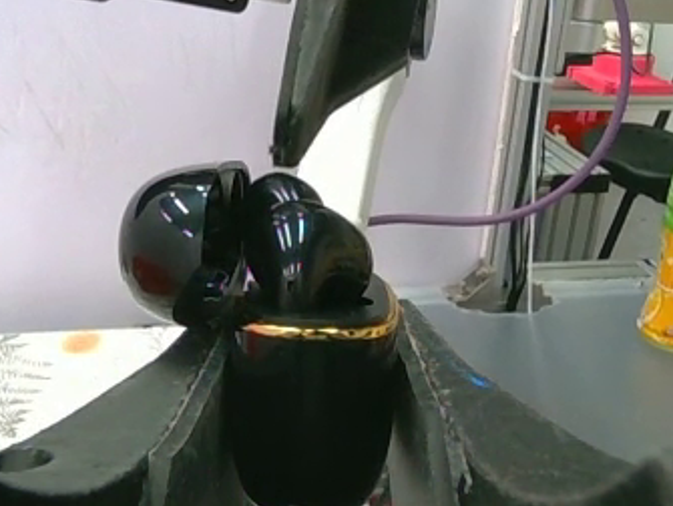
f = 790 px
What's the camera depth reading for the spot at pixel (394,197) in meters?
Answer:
0.812 meters
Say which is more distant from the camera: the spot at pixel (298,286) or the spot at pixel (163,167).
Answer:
The spot at pixel (163,167)
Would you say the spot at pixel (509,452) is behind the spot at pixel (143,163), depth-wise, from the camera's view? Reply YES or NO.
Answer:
NO
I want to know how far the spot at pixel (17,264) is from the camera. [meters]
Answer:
0.763 meters
